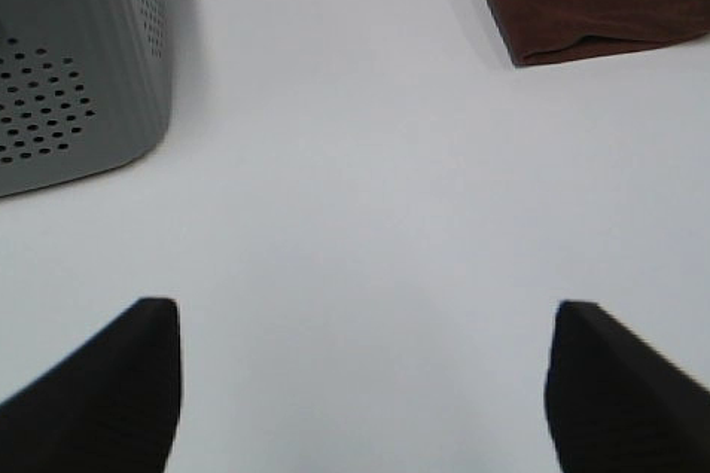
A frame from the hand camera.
What's the horizontal offset of the grey basket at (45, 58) from the tool tip in this view? Answer: Left by 161 mm.
Suppose you drive the end effector forward by 500 mm. Would you still come up short of the grey basket? Answer: No.
